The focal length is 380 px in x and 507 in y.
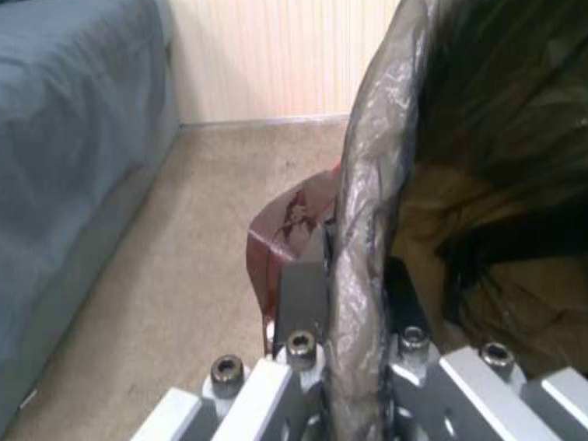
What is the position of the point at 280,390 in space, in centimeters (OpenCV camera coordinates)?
(-0.3, 2.9, 8.6)

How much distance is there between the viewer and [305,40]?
3.110 ft

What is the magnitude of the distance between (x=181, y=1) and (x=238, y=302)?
0.61m

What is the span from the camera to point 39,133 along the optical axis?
0.47 meters

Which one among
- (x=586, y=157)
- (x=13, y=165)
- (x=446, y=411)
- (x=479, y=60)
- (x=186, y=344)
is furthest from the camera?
(x=186, y=344)

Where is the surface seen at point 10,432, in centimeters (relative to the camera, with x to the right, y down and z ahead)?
(-36.7, 20.6, 49.0)

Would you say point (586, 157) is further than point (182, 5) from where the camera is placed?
No

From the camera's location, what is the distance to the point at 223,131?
3.348ft

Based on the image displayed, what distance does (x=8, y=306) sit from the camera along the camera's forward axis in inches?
15.30

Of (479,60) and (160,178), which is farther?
(160,178)

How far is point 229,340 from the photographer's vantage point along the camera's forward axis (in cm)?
56.1

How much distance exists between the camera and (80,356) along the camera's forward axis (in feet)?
1.85

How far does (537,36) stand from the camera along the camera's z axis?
14.1 cm

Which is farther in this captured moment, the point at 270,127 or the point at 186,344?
the point at 270,127

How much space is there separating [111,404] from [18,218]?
211mm

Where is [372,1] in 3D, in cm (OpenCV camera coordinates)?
(18.5, -38.3, 90.0)

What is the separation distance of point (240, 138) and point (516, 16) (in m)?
0.89

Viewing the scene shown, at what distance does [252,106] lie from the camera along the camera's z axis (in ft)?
3.37

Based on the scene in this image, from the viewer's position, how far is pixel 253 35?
0.95 m

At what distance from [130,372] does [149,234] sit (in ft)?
0.84

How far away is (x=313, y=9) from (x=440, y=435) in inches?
36.39

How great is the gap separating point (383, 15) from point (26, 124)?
0.75 metres

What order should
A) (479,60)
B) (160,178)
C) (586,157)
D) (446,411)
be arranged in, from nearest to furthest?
(446,411)
(479,60)
(586,157)
(160,178)
